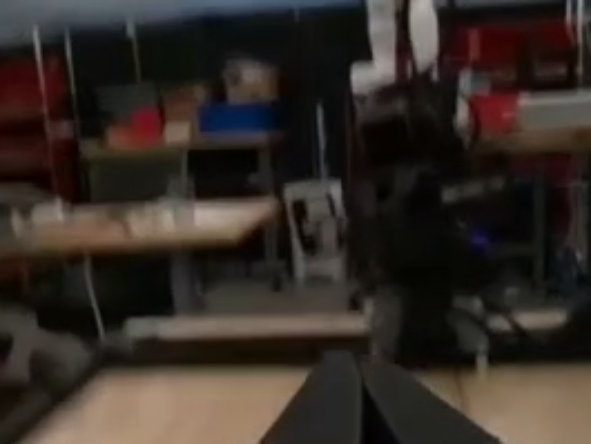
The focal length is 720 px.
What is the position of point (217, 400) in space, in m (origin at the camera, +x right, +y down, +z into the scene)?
(-0.078, 0.178, 0.707)

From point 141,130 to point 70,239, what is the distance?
85.08 inches

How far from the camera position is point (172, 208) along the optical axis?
2.50 metres

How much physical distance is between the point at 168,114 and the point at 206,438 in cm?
403.7

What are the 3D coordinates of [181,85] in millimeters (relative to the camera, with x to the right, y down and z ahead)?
(-755, -894, 4851)

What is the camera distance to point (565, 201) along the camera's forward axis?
3157mm

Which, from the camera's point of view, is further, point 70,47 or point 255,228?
point 70,47

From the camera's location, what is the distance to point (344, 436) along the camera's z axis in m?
0.08

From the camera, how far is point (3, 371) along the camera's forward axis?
10.157 feet

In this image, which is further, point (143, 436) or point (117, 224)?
point (117, 224)

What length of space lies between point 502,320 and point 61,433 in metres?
0.48

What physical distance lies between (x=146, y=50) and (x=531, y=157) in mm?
3143

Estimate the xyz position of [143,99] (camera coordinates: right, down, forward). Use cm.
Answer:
(-101.5, -81.3, 488.4)

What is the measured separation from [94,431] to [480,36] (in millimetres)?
3426

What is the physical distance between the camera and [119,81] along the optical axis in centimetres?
492.5

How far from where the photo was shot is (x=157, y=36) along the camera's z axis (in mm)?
4826

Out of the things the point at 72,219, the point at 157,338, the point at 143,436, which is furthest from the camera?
the point at 72,219

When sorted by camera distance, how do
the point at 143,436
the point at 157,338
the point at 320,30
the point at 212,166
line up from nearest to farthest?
the point at 143,436 < the point at 157,338 < the point at 212,166 < the point at 320,30

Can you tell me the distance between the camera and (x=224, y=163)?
415.6 cm

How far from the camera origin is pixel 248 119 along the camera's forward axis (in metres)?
4.24

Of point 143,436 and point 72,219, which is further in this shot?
point 72,219

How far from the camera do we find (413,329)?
29.37 inches

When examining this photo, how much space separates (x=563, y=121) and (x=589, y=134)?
107mm
